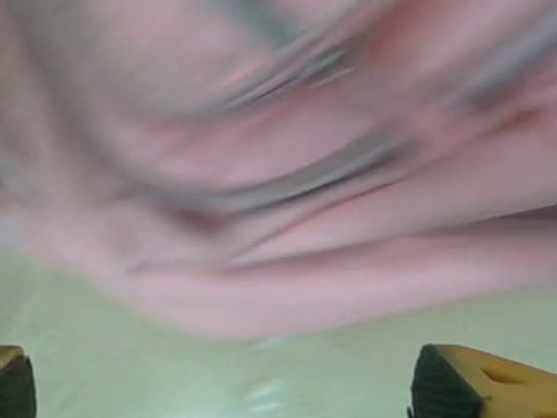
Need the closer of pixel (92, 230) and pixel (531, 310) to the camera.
Pixel (531, 310)
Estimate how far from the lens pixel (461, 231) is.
16.9 centimeters
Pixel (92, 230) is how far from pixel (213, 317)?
5.5 centimeters
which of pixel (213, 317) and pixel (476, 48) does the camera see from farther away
Pixel (213, 317)
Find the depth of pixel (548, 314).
18.0 centimeters
